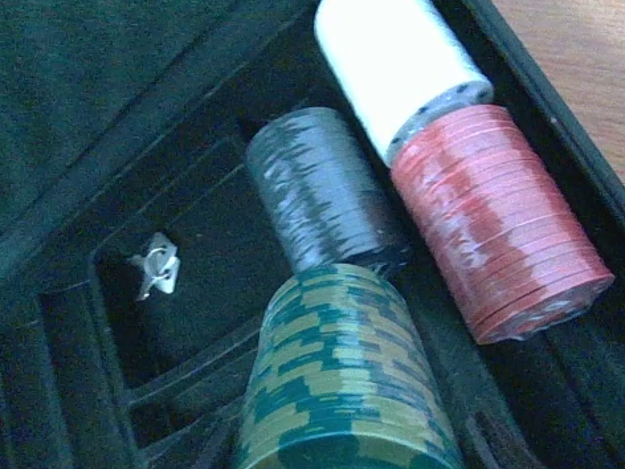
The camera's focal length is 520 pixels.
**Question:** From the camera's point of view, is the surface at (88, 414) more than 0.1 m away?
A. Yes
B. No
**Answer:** A

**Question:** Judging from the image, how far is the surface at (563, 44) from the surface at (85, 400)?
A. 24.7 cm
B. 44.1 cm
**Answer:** A

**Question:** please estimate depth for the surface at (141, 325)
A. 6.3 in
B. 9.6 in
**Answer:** B

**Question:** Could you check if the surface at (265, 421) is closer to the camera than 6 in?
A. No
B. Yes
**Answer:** B

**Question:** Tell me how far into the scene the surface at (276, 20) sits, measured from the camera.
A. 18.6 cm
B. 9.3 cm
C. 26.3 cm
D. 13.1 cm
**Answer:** A

